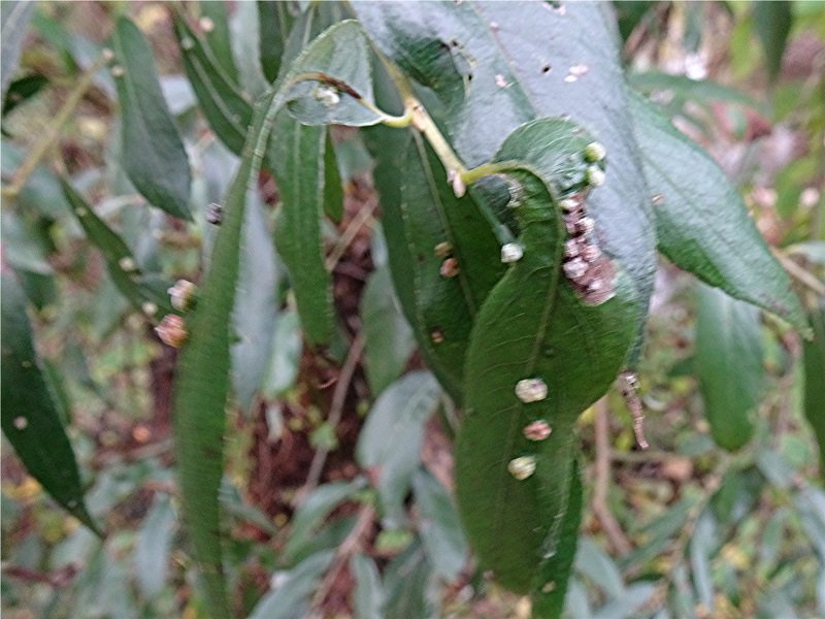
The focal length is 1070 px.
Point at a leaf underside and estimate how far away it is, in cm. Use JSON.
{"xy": [534, 350], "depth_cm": 15.3}
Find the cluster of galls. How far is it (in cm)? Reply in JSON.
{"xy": [585, 246], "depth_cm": 14.7}
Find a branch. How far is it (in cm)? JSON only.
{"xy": [333, 416], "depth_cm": 33.3}
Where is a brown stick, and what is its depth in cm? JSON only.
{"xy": [604, 481], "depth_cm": 37.1}
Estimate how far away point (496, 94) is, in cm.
15.8
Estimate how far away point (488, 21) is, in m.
0.163
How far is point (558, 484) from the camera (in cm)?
15.7
